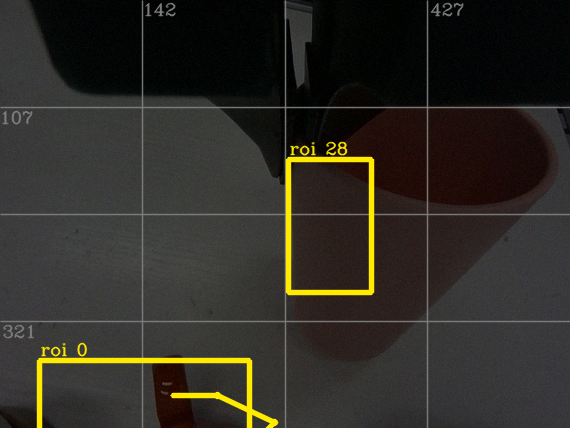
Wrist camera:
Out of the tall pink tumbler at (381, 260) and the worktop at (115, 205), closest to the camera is the tall pink tumbler.
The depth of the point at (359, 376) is 21.0 centimetres.
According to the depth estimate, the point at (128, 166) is 25.6 centimetres from the camera.
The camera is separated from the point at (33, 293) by 20.5 centimetres.
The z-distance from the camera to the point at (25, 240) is 21.9 centimetres.
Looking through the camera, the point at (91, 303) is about 20.7 centimetres away.
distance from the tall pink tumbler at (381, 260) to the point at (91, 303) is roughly 17.6 centimetres
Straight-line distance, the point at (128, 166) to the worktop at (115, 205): 3.3 centimetres.
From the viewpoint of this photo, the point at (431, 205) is 9.1 centimetres away.
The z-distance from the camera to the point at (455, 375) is 21.9 centimetres.
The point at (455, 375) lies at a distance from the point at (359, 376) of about 6.1 centimetres.
